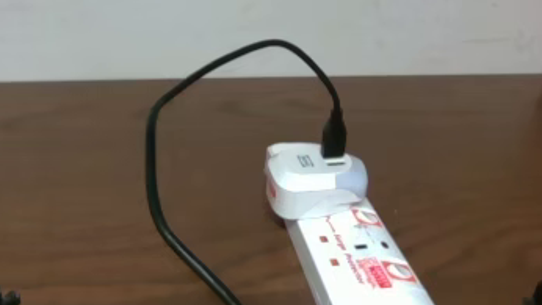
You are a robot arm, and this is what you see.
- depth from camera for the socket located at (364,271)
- Roughly 31.4 centimetres.
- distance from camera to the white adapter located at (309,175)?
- Approximately 34.8 centimetres.
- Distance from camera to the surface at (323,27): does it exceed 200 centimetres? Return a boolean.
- false
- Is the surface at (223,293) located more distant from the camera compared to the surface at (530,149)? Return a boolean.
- false
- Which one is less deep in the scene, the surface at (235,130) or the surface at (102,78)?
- I'd say the surface at (235,130).
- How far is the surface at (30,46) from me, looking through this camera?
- The camera is 54.9 centimetres from the surface at (30,46).
